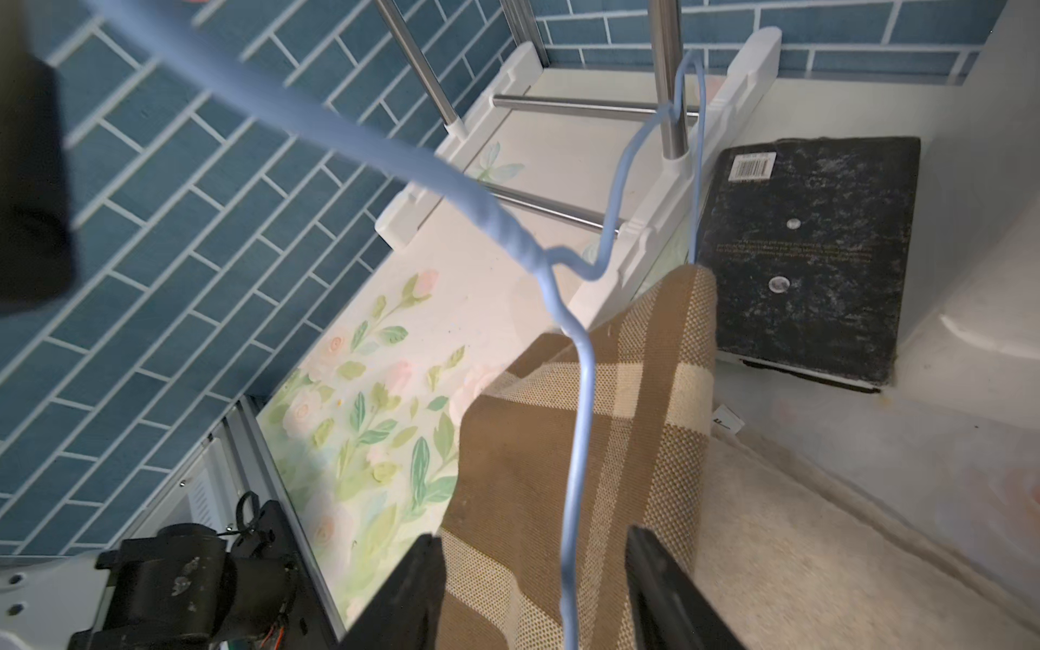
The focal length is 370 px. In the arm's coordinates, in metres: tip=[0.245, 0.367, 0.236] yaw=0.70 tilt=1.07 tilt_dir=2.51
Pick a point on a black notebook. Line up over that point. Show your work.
Black notebook: at (803, 240)
Spot straight below the gripper: (645, 571)
Gap right in the image ≈ 0.169 m
Gap up in the image ≈ 0.226 m
Image right, in the arm's axes = (cos(yaw), sin(yaw)) = (cos(0.70), sin(0.70)) = (0.765, 0.644)
Image up, in the arm's axes = (-sin(yaw), cos(yaw)) = (-0.644, 0.765)
Move = gap right × image right + gap up × image up = 0.169 × (0.765, 0.644) + 0.226 × (-0.644, 0.765) = (-0.016, 0.282) m
New position = tip + move = (0.245, 0.367) + (-0.016, 0.282) = (0.229, 0.649) m
Distance to move = √((-0.016)² + 0.282²) = 0.282 m
Lined up already (within 0.02 m)? 0.282 ≥ 0.02, so no
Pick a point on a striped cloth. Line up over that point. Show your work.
Striped cloth: at (655, 344)
Spot straight below the gripper: (645, 571)
Gap right in the image ≈ 0.039 m
Gap up in the image ≈ 0.082 m
Image right, in the arm's axes = (cos(yaw), sin(yaw)) = (cos(0.70), sin(0.70)) = (0.765, 0.644)
Image up, in the arm's axes = (-sin(yaw), cos(yaw)) = (-0.644, 0.765)
Move = gap right × image right + gap up × image up = 0.039 × (0.765, 0.644) + 0.082 × (-0.644, 0.765) = (-0.023, 0.088) m
New position = tip + move = (0.245, 0.367) + (-0.023, 0.088) = (0.222, 0.455) m
Distance to move = √((-0.023)² + 0.088²) = 0.091 m
Lined up already (within 0.02 m)? 0.091 ≥ 0.02, so no
